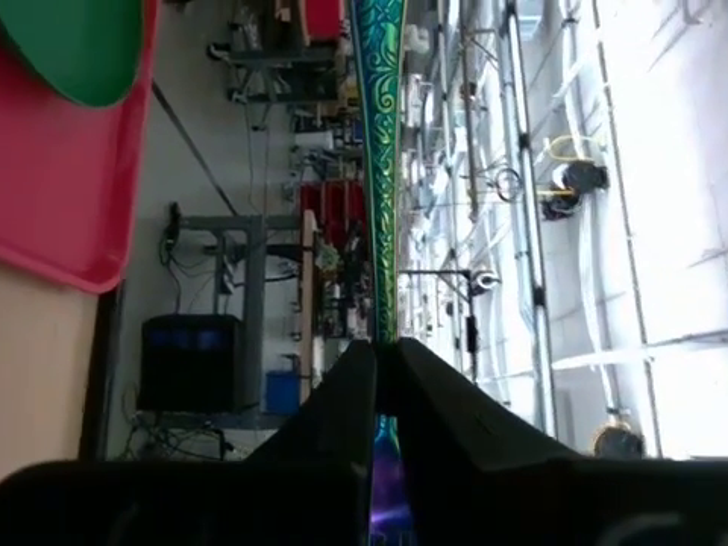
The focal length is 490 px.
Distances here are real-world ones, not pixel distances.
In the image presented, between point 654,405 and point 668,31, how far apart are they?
2589 millimetres

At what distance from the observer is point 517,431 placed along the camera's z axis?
0.07 m

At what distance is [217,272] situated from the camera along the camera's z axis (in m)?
3.16

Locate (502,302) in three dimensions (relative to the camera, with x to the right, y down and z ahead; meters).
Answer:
(1.354, 0.293, 4.952)

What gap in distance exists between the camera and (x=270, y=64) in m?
3.52

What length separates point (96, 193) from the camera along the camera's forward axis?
0.47 meters

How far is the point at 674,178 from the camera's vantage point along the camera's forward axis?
134.69 inches

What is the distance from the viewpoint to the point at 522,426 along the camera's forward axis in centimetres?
6.8

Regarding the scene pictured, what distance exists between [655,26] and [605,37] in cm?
51.1

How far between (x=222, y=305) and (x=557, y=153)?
3224mm

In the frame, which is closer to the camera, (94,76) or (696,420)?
(94,76)

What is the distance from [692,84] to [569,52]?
4.521ft

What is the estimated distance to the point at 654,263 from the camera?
3604 mm

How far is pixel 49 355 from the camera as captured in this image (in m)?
0.40

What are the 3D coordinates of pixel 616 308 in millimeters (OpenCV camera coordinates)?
(1996, 285, 4035)

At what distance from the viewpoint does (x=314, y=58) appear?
10.829 ft

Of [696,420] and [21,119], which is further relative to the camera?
[696,420]

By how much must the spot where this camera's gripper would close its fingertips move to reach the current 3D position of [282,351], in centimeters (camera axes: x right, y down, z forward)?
(-60.5, 55.3, 344.4)

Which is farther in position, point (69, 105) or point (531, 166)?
point (531, 166)

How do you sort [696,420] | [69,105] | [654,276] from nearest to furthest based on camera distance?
[69,105]
[696,420]
[654,276]

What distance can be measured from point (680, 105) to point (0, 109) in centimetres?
393.9

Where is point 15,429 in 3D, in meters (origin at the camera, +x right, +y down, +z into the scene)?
(-0.270, 0.122, 0.357)

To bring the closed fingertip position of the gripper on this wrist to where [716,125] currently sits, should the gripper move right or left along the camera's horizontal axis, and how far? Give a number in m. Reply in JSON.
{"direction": "right", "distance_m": 2.115}

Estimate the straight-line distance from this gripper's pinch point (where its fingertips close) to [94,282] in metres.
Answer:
0.41

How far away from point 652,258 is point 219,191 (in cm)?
314.2

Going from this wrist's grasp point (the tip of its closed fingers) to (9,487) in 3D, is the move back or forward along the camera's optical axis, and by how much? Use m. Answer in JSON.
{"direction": "back", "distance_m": 0.077}

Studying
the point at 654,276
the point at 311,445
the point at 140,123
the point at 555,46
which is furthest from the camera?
the point at 555,46
